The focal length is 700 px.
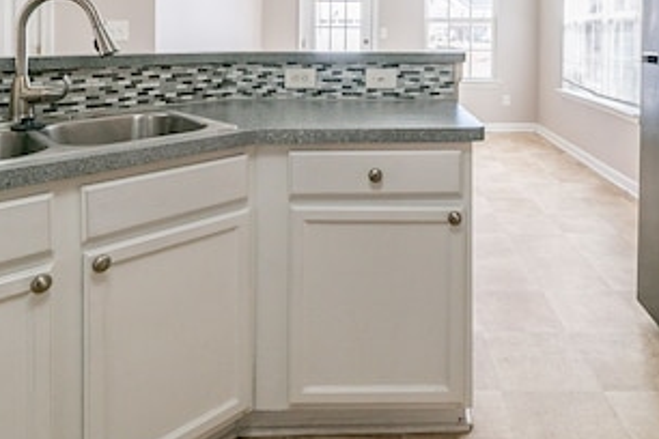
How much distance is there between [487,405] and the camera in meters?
2.15

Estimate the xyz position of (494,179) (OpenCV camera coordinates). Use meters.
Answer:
(1.33, -0.32, 5.52)

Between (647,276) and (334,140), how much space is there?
1.48 m

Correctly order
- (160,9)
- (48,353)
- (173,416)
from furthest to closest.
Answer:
1. (160,9)
2. (173,416)
3. (48,353)

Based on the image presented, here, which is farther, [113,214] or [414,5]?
[414,5]

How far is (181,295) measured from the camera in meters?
1.71

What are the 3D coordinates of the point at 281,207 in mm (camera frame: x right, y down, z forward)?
(-119, -36, 1842)

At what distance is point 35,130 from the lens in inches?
72.1

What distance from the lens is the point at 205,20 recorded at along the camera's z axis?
5.75 metres

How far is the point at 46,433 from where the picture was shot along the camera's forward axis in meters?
1.50

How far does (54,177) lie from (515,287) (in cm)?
226

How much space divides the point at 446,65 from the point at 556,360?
109 cm

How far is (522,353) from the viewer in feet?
8.17

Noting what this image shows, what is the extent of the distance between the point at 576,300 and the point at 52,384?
7.13ft

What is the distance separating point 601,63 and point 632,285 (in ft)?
10.1

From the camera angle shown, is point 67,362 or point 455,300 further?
point 455,300

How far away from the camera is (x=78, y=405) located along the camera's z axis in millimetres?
1554

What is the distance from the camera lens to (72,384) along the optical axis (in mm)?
1534

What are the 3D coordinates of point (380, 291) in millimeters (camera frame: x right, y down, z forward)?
(139, 183, 1867)

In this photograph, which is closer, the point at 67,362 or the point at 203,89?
the point at 67,362

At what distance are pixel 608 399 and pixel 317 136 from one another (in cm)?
123

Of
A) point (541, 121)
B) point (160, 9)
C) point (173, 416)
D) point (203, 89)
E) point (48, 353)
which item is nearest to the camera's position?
point (48, 353)

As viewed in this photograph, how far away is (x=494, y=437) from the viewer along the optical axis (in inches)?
77.8
